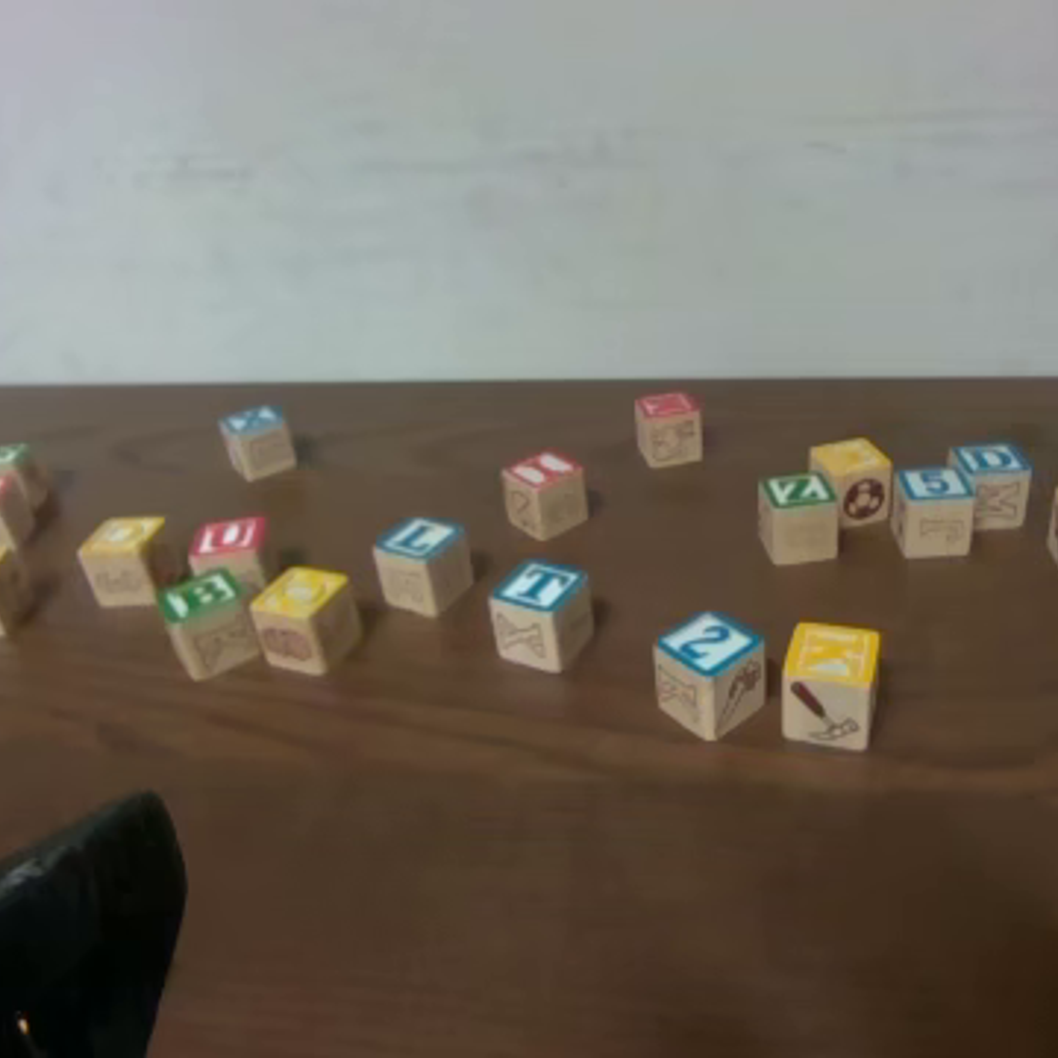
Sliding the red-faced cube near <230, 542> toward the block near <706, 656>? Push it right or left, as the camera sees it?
right
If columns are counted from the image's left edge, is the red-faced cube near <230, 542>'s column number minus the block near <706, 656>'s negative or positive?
negative
